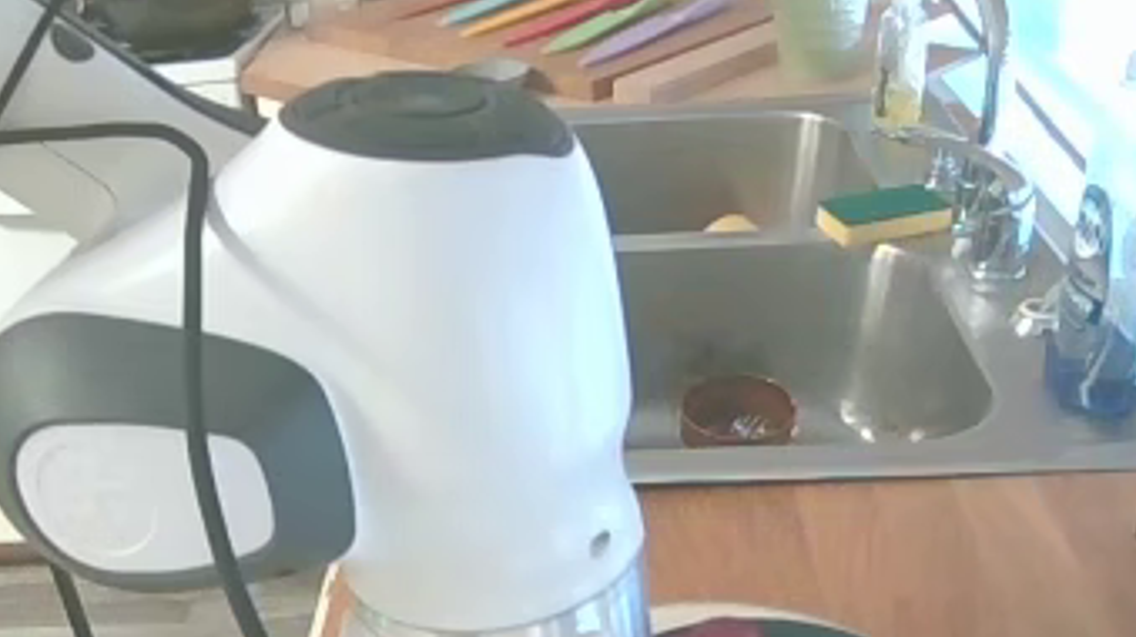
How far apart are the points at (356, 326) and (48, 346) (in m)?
0.078
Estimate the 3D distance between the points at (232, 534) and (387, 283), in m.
0.075
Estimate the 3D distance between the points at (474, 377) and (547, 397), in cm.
2.0
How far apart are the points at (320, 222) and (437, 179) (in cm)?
2.9
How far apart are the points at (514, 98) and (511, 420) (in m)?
0.078
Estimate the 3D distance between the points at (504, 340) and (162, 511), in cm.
9.6
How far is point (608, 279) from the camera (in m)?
0.320
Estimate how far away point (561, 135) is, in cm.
31.1
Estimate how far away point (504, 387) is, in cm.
30.8
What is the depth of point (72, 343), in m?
0.317
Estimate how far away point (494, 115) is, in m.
0.302
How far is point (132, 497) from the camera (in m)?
0.326
